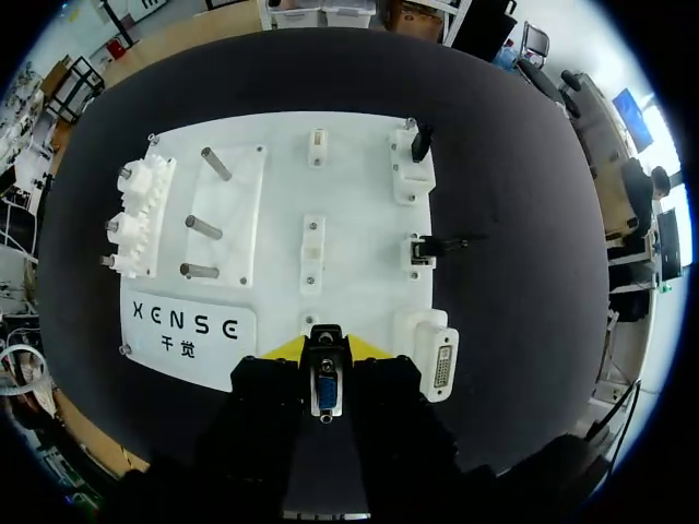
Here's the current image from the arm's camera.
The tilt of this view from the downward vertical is 8°.
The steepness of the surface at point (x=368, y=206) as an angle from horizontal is 1°.
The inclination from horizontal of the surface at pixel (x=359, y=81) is 0°.
